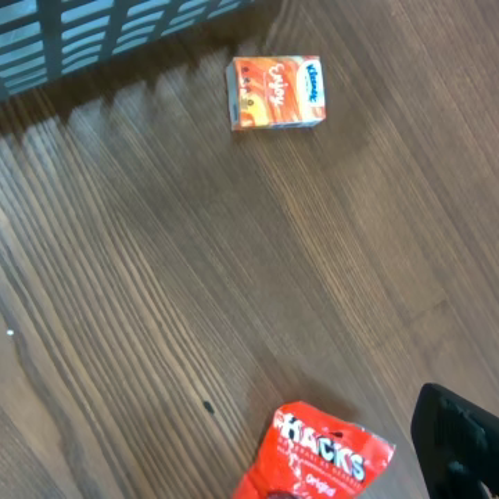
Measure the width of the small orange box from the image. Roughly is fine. 52 mm
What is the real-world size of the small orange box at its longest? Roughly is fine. 76 mm
